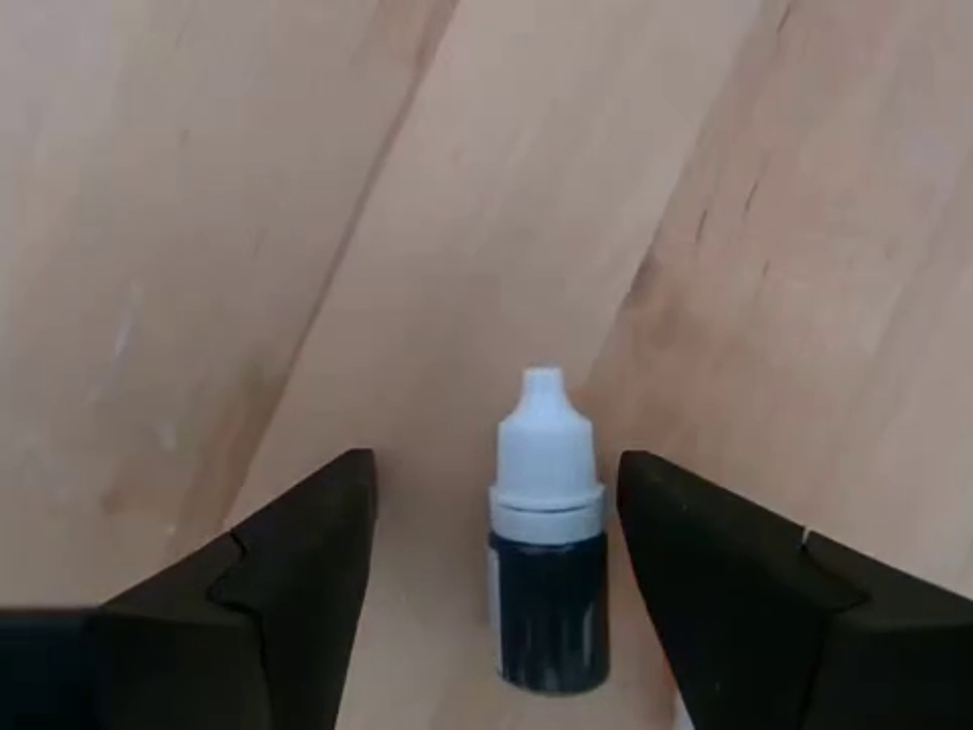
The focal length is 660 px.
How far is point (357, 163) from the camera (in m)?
0.107
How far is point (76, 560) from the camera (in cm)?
10.8
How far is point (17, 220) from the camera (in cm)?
10.2
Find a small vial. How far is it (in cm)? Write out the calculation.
Position in the image: (546, 493)
Edges: (492, 532), (603, 530)
Size in the image = sqrt((603 - 492)^2 + (532 - 530)^2) = 111 px
Physical size ≈ 1.7 cm
Depth = focal length * physical size / size in the image = 660 * 1.7 / 111 = 10.1 cm
